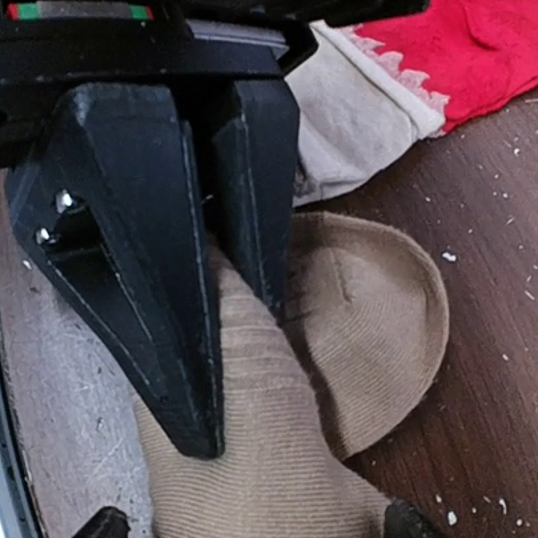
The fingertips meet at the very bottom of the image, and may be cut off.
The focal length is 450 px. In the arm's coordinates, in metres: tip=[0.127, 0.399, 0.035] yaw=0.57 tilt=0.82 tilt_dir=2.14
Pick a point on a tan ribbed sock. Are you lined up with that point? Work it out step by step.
Tan ribbed sock: at (265, 528)
Going straight down, the gripper lands at: (256, 532)
Offset right in the image ≈ 0.002 m
Offset up in the image ≈ 0.003 m
Image right, in the arm's axes = (cos(yaw), sin(yaw)) = (cos(0.57), sin(0.57)) = (0.842, 0.540)
Image up, in the arm's axes = (-sin(yaw), cos(yaw)) = (-0.540, 0.842)
Move = offset right · image right + offset up · image up = 0.002 · (0.842, 0.540) + 0.003 · (-0.540, 0.842) = (0.000, 0.004) m
New position = tip + move = (0.127, 0.399) + (0.000, 0.004) = (0.127, 0.403) m
Length of the move = √(0.000² + 0.004²) = 0.004 m
Lined up (within 0.02 m)? 0.004 < 0.02, so yes
